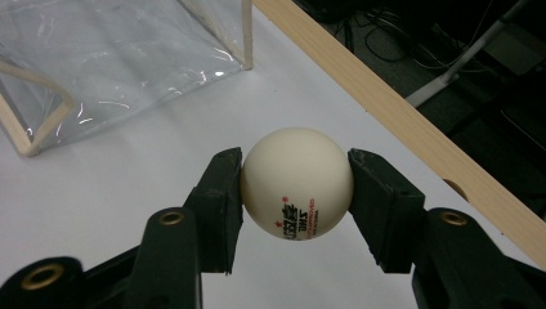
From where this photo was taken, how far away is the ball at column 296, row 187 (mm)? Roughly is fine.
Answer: 81 millimetres
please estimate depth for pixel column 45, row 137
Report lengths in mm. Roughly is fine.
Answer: 230 millimetres
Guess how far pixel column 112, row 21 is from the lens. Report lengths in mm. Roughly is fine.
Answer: 346 millimetres
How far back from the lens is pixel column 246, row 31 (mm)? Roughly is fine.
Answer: 295 millimetres
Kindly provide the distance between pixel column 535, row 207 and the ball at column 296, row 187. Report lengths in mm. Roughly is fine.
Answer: 1536 millimetres
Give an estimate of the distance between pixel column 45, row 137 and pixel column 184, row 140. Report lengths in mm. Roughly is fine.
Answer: 112 millimetres
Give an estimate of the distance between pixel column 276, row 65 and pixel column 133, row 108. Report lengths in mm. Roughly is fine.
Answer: 181 millimetres
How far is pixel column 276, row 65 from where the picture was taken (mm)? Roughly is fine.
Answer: 365 millimetres
